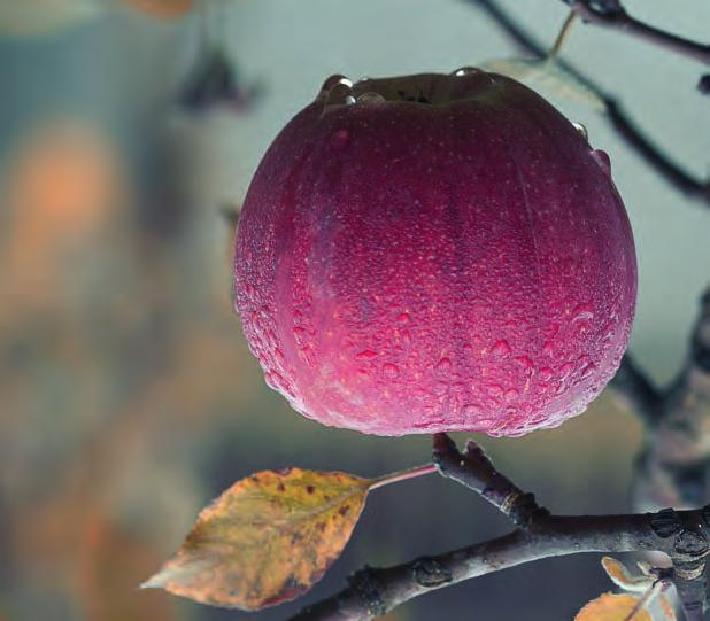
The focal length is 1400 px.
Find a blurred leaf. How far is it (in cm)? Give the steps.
Position in the image: (267, 540)
Opposite edges: (143, 585), (372, 482)
Size in pixels = √((372 - 143)² + (585 - 482)²) = 251 px
True size ≈ 5.3 cm
Depth = focal length × true size / size in pixels = 1400 × 5.3 / 251 = 29.6 cm
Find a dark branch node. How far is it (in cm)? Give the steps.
Position in the image: (368, 590)
Opposite edges: (357, 571), (380, 615)
Size in pixels = √((380 - 357)² + (615 - 571)²) = 50 px
True size ≈ 1.0 cm
Depth = focal length × true size / size in pixels = 1400 × 1.0 / 50 = 28.0 cm
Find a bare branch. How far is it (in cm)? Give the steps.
Position in the image: (484, 480)
Opposite edges: (434, 441), (533, 517)
Size in pixels = √((533 - 434)² + (517 - 441)²) = 125 px
True size ≈ 2.5 cm
Depth = focal length × true size / size in pixels = 1400 × 2.5 / 125 = 28.0 cm
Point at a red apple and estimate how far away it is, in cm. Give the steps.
Position in the image: (434, 258)
Opposite edges: (241, 224), (634, 296)
Size in pixels = √((634 - 241)² + (296 - 224)²) = 400 px
True size ≈ 7.4 cm
Depth = focal length × true size / size in pixels = 1400 × 7.4 / 400 = 25.9 cm
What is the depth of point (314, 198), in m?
0.257
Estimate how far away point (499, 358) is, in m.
0.258
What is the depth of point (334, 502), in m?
0.301
